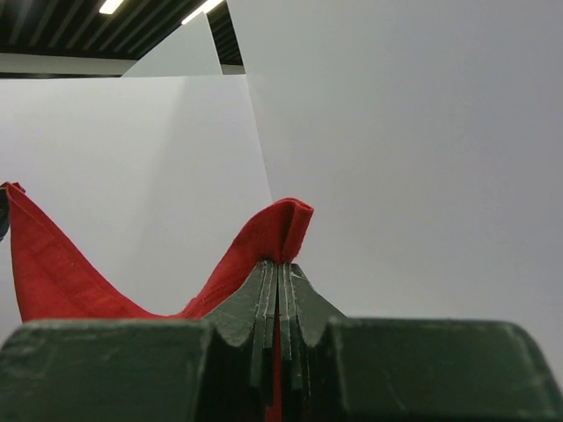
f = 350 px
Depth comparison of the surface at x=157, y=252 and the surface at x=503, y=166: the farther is the surface at x=157, y=252.
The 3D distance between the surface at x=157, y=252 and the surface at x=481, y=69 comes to 0.838 m.
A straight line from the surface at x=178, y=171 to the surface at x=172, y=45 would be 0.702 m long.
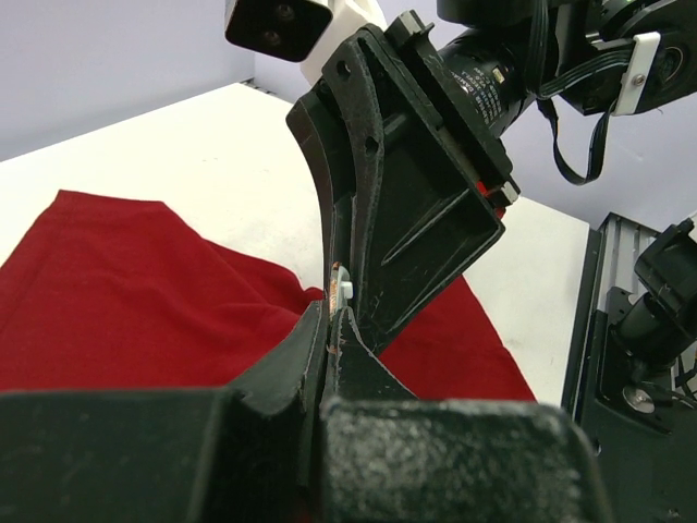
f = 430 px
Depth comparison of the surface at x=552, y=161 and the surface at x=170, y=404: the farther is the surface at x=552, y=161.
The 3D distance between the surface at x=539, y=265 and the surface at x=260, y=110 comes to 0.540 m.
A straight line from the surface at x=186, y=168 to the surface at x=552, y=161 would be 0.577 m long.
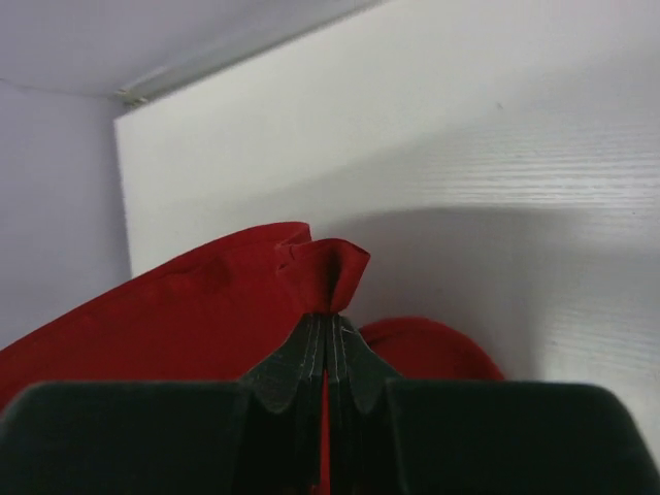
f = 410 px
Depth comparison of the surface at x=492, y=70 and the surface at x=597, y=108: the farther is the surface at x=492, y=70.
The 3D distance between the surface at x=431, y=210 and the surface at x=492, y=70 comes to 0.103 m.
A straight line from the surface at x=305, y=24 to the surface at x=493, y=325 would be 0.323 m long.
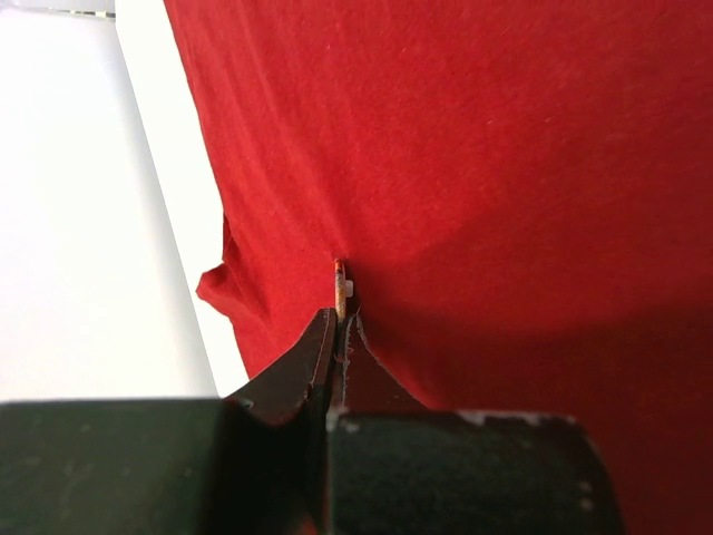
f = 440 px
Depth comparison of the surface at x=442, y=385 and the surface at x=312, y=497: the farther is the surface at x=442, y=385.
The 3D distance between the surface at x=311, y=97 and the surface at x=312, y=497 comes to 0.143 m.
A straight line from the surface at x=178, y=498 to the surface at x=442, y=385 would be 0.112 m long.
